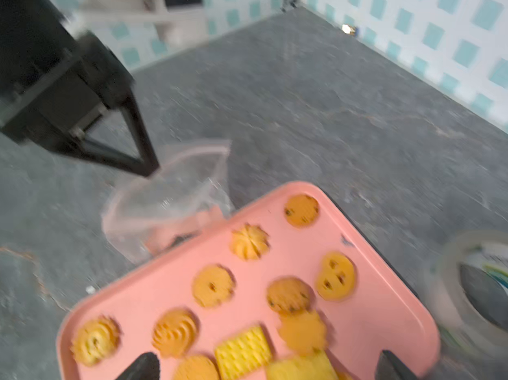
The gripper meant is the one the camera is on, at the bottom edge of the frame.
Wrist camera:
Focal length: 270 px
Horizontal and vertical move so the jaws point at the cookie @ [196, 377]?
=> 6.4 centimetres left and 13.5 centimetres down.
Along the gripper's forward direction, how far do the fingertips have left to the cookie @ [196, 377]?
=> Close to 9.3 centimetres.
